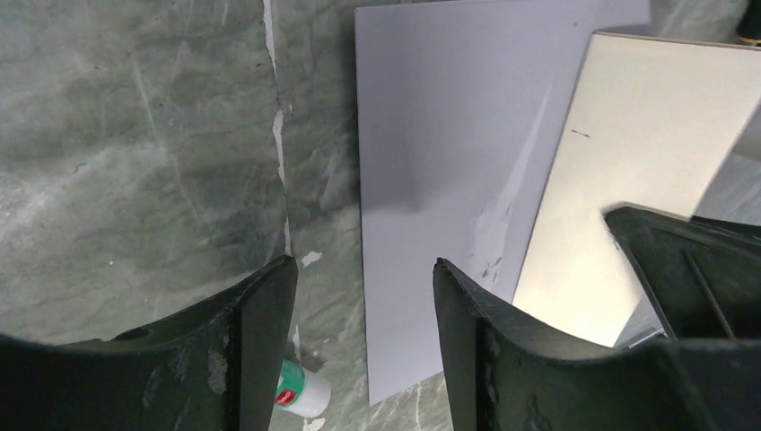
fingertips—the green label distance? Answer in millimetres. 66 mm.
